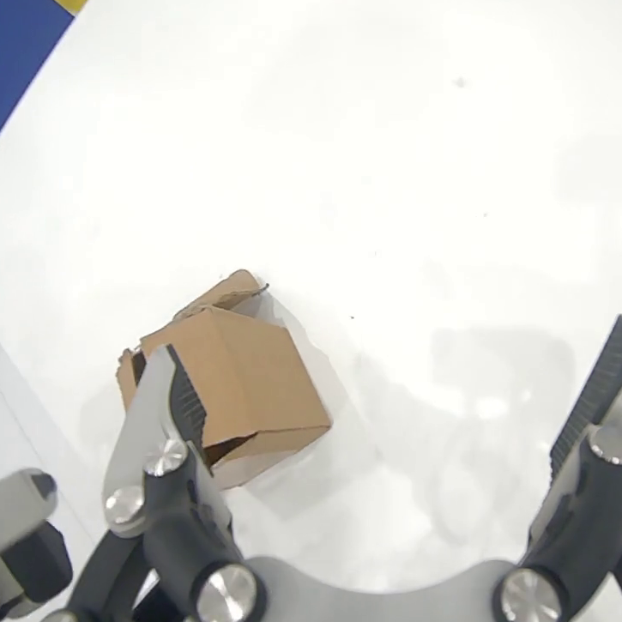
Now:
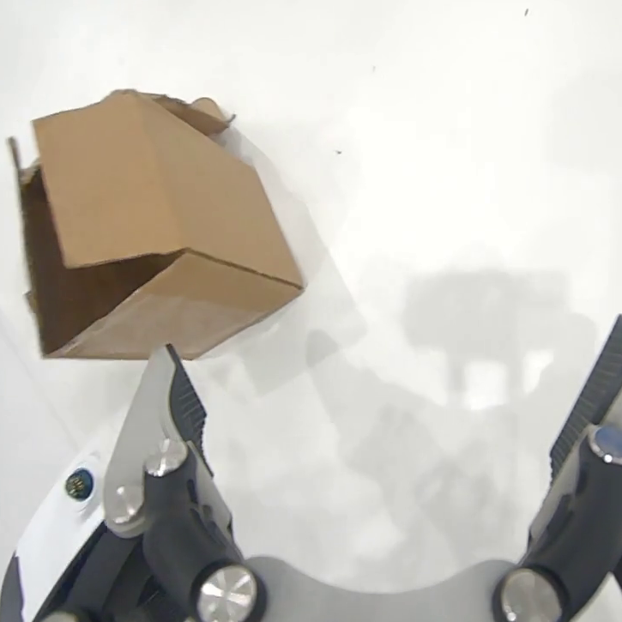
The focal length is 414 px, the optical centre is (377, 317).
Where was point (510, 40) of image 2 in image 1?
[473, 237]
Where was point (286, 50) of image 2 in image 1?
[305, 235]
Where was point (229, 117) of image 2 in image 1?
[263, 286]
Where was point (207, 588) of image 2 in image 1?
on the gripper
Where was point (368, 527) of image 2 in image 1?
hidden
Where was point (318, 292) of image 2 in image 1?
[342, 427]
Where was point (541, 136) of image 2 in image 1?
[501, 311]
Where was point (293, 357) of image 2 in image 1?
[325, 480]
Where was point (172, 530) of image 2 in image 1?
on the gripper
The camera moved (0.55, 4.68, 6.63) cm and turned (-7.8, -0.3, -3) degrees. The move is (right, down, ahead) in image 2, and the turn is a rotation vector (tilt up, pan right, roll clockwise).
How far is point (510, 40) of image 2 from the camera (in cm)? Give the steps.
Match in image 1: (473, 237)
Lens distortion: small
Without the rotation = (473, 237) rotated by (7.8, 0.3, 3) degrees = (485, 182)
Shift in y = 182 - 40 = 142 px
Pixels from centre = 182 - 317 = -135 px
Depth = (focal length * move down - pixels from centre * move ahead) / shift = (414 * 4.68 - (-135) * 6.63) / 142 = (1937.52 - (-895.05)) / 142 = 2832.57 / 142 = 19.9 cm
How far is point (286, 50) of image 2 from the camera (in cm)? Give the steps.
Match in image 1: (305, 235)
Lens distortion: too large to triangulate
Estimated depth: about 23.1 cm
